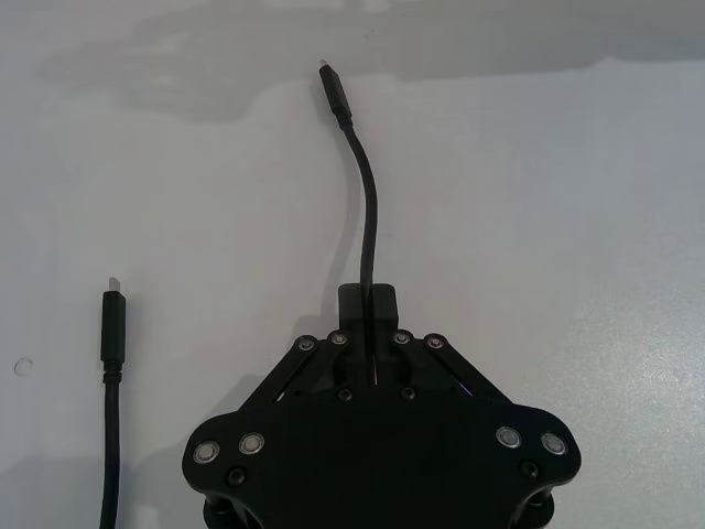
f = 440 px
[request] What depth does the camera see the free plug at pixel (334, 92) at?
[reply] 242 millimetres
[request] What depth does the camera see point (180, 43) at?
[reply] 274 millimetres
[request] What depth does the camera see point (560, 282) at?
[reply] 203 millimetres
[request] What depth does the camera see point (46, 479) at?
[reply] 175 millimetres
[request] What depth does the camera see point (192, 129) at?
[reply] 250 millimetres
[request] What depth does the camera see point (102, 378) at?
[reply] 186 millimetres
